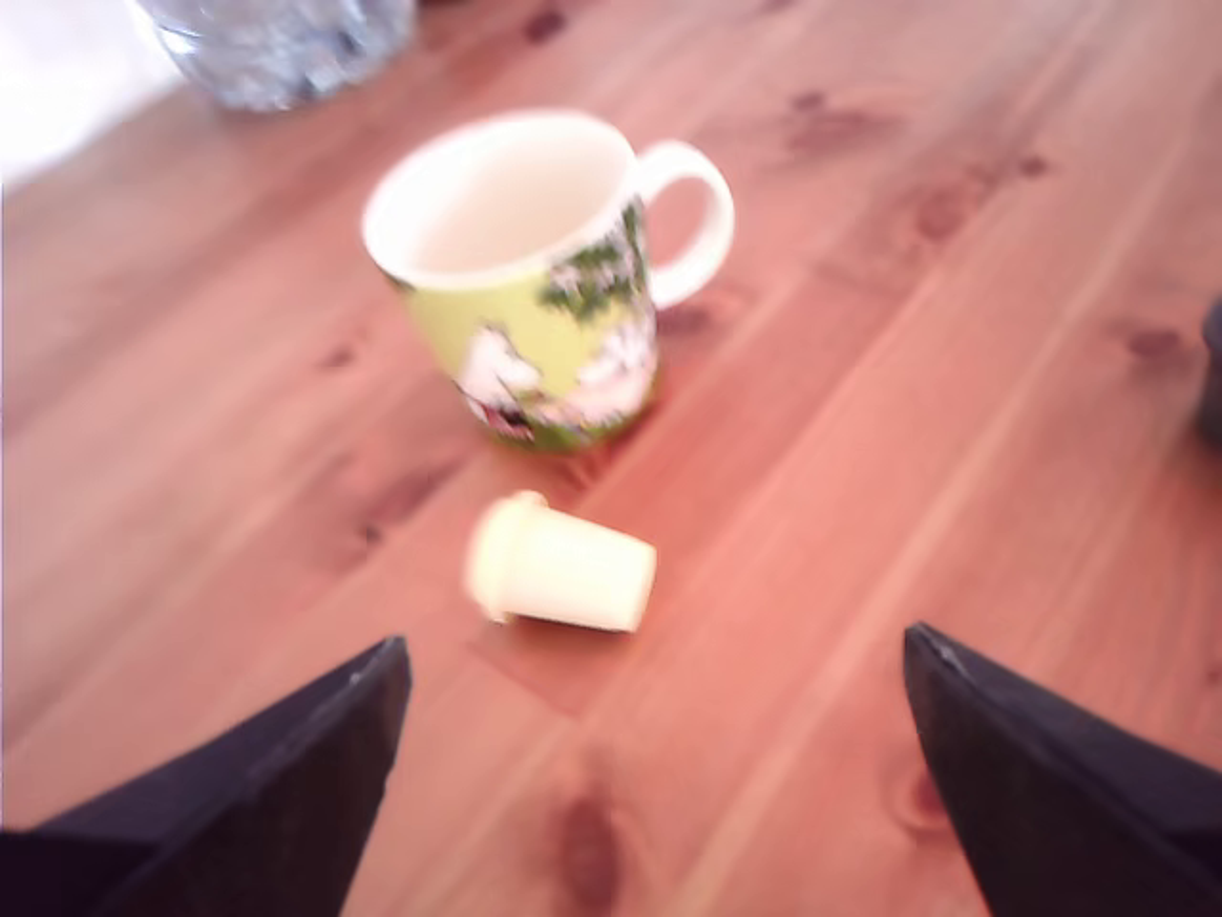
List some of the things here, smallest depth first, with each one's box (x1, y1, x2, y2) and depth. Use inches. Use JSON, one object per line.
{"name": "green moomin mug", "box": [363, 111, 733, 449], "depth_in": 11.8}
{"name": "clear glass", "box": [137, 0, 414, 111], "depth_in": 19.1}

